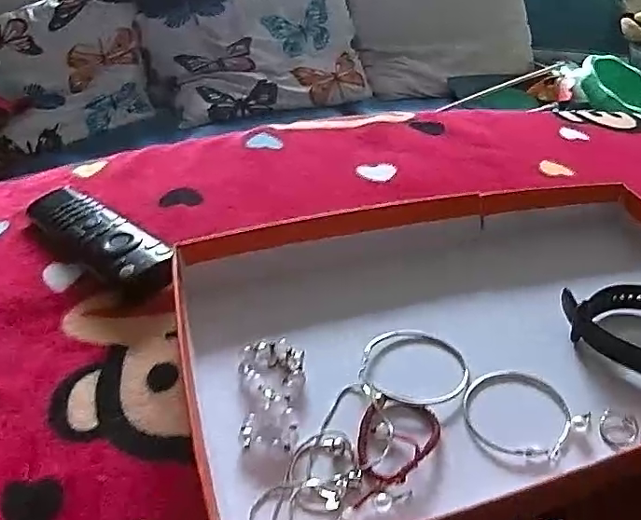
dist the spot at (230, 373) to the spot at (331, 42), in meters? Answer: Approximately 1.53 metres
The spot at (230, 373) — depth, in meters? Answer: Approximately 0.26 metres
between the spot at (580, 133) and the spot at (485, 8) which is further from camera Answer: The spot at (485, 8)
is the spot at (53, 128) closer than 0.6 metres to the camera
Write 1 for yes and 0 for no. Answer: 0
